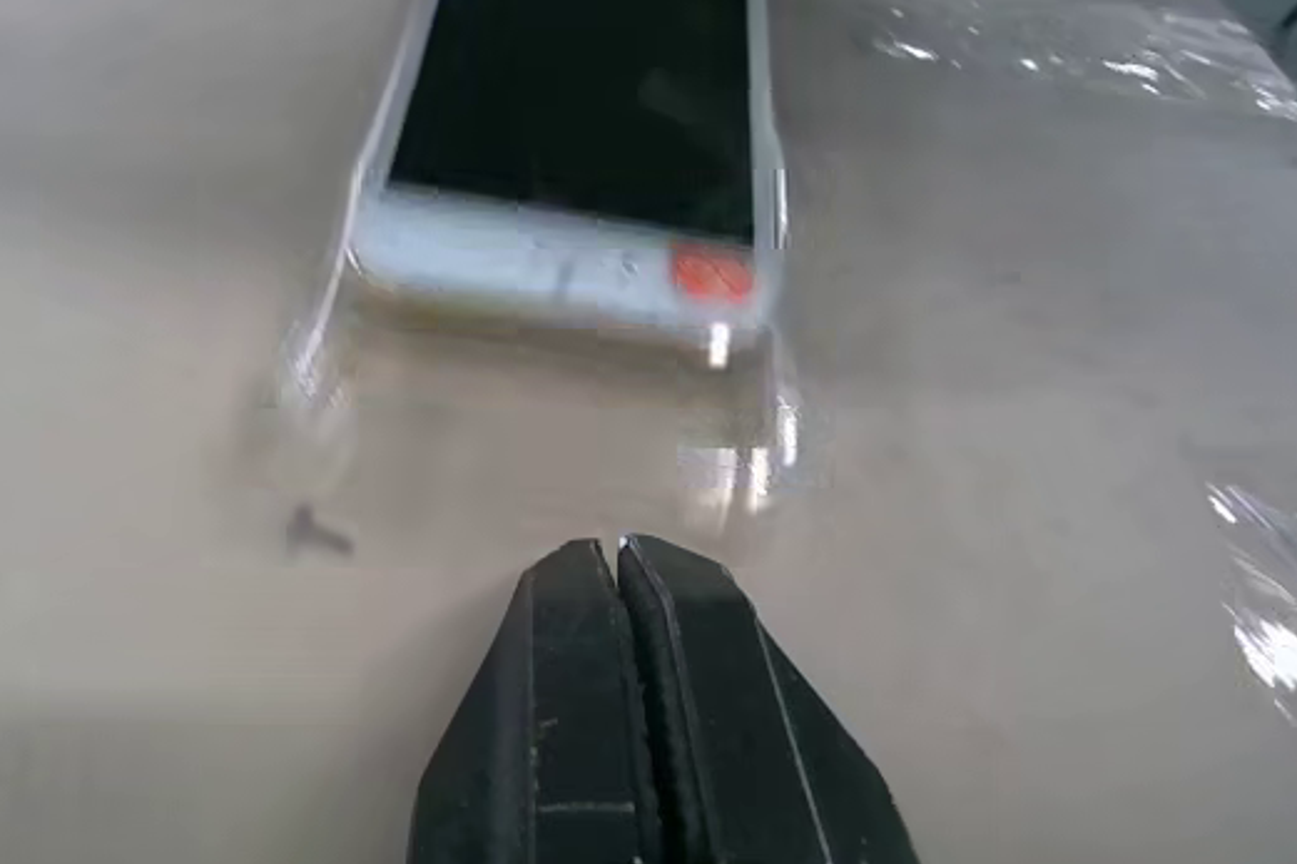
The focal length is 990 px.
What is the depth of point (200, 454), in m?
0.108
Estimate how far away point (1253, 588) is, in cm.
11.4
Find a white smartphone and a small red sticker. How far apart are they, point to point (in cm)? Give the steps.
White smartphone: at (571, 165), depth ≈ 12.6 cm
Small red sticker: at (703, 272), depth ≈ 11.8 cm
Difference in the image plane ≈ 2.2 cm
Depth difference = 12.6 − 11.8 = 0.8 cm
Total distance = √(difference in the image plane² + depth difference²) = √(2.2² + 0.8²) = 2.3 cm
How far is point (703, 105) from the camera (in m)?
0.135
